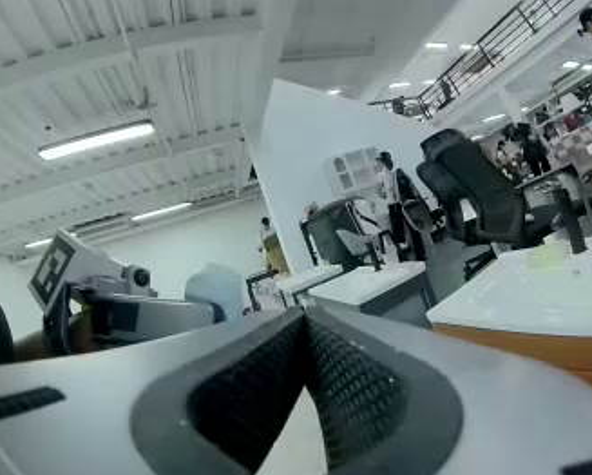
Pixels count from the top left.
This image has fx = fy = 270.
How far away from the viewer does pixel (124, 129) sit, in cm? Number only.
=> 231.7
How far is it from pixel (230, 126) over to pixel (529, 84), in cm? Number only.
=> 634.5
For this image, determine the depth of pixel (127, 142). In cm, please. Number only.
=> 312.6
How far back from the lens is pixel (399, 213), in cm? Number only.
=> 338.5
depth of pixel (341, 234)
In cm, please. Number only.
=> 258.4
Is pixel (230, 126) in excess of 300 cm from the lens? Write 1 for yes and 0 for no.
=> 1
